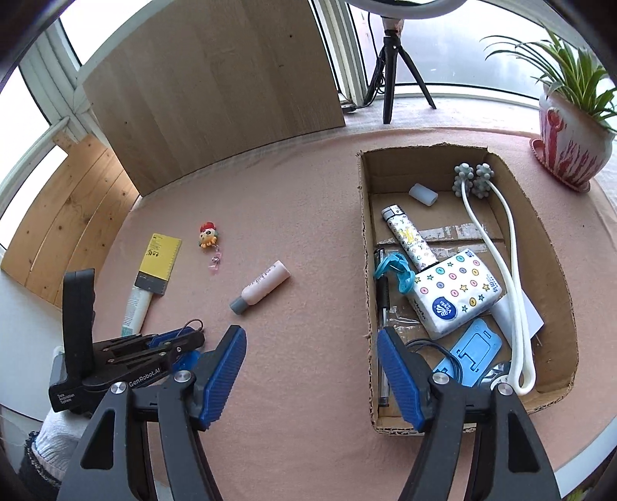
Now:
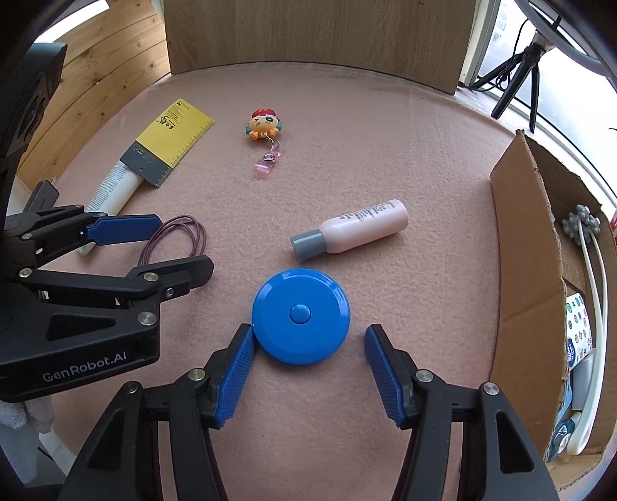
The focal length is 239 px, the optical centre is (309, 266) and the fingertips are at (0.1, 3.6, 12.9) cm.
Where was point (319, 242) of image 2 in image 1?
[242, 302]
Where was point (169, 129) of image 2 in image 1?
[156, 256]
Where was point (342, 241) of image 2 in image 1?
[252, 297]
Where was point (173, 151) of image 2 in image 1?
[164, 269]
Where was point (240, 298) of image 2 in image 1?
[217, 340]
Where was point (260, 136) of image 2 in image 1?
[207, 245]
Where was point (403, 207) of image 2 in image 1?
[280, 264]
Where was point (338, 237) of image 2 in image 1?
[249, 297]
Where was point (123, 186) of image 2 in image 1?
[143, 300]
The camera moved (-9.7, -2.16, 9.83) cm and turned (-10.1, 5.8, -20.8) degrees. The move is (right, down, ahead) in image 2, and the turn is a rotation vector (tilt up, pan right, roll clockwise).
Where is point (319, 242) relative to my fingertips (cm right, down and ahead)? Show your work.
In image 1: (242, 302)
Lens distortion: small
Corrected for the turn = (242, 302) rotated by (10.1, -5.8, 20.8) degrees = (215, 230)
Parallax in x = 215 - 319 = -104 px
Pixels from centre = 215 - 309 = -94 px
Depth = (focal length * move right - pixels from centre * move ahead) / parallax = (239 * (-9.7) - (-94) * 9.83) / (-104) = (-2318.3 - (-924.02)) / (-104) = -1394.28 / (-104) = 13.4 cm
Right of the camera = (x - centre x) * depth / focal length = (319 - 309) * 13.4 / 239 = 0.6 cm
Down from the camera = (y - centre y) * depth / focal length = (242 - 266) * 13.4 / 239 = -1.3 cm
Offset = (right, down, depth) - fingertips = (0.6, -1.3, 13.4) - (0.1, 3.6, 12.9) = (0.5, -4.9, 0.5) cm
Would the fingertips close on that exact spot? no
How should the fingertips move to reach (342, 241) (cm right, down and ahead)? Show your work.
In image 1: (252, 297)
Lens distortion: small
Corrected for the turn = (252, 297) rotated by (10.1, -5.8, 20.8) degrees = (226, 228)
Parallax in x = 226 - 342 = -116 px
Pixels from centre = 226 - 309 = -83 px
Depth = (focal length * move right - pixels from centre * move ahead) / parallax = (239 * (-9.7) - (-83) * 9.83) / (-116) = (-2318.3 - (-815.89)) / (-116) = -1502.41 / (-116) = 13.0 cm
Right of the camera = (x - centre x) * depth / focal length = (342 - 309) * 13.0 / 239 = 1.8 cm
Down from the camera = (y - centre y) * depth / focal length = (241 - 266) * 13.0 / 239 = -1.4 cm
Offset = (right, down, depth) - fingertips = (1.8, -1.4, 13.0) - (0.1, 3.6, 12.9) = (1.7, -5.0, 0.1) cm
Would the fingertips close on that exact spot? no
